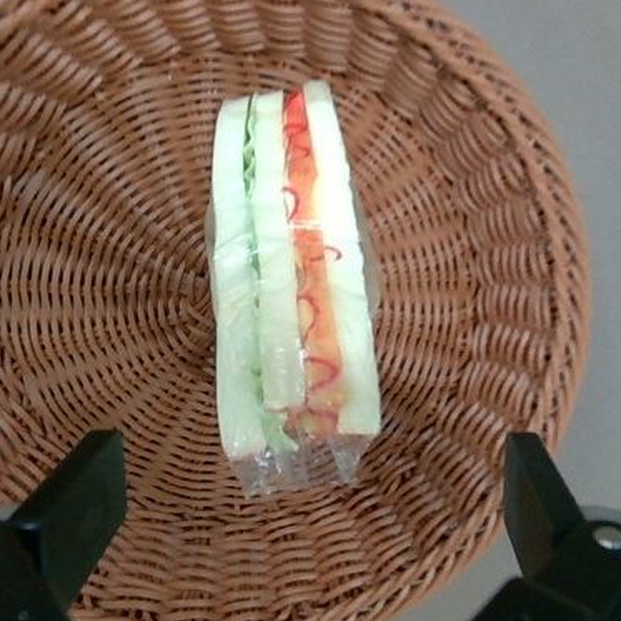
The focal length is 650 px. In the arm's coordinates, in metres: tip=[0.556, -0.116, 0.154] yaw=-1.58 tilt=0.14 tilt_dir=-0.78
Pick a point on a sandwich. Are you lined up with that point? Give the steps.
Sandwich: at (292, 273)
Where the gripper would land: (316, 404)
Error right in the image ≈ -0.007 m
Error up in the image ≈ 0.038 m
Image right, in the arm's axes = (cos(yaw), sin(yaw)) = (cos(-1.58), sin(-1.58)) = (-0.009, -1.000)
Image up, in the arm's axes = (-sin(yaw), cos(yaw)) = (1.000, -0.009)
Move = error right · image right + error up · image up = -0.007 · (-0.009, -1.000) + 0.038 · (1.000, -0.009) = (0.038, 0.007) m
Goal = tip + move = (0.556, -0.116) + (0.038, 0.007) = (0.594, -0.109) m
Distance to move = √(0.038² + 0.007²) = 0.039 m
Lined up (within 0.02 m)? 0.039 ≥ 0.02, so no
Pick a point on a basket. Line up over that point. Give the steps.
Basket: at (15, 245)
Where the gripper would land: (316, 404)
Error right in the image ≈ -0.131 m
Error up in the image ≈ 0.041 m
Image right, in the arm's axes = (cos(yaw), sin(yaw)) = (cos(-1.58), sin(-1.58)) = (-0.009, -1.000)
Image up, in the arm's axes = (-sin(yaw), cos(yaw)) = (1.000, -0.009)
Move = error right · image right + error up · image up = -0.131 · (-0.009, -1.000) + 0.041 · (1.000, -0.009) = (0.042, 0.131) m
Goal = tip + move = (0.556, -0.116) + (0.042, 0.131) = (0.598, 0.015) m
Distance to move = √(0.042² + 0.131²) = 0.138 m
Lined up already (within 0.02 m)? 0.138 ≥ 0.02, so no
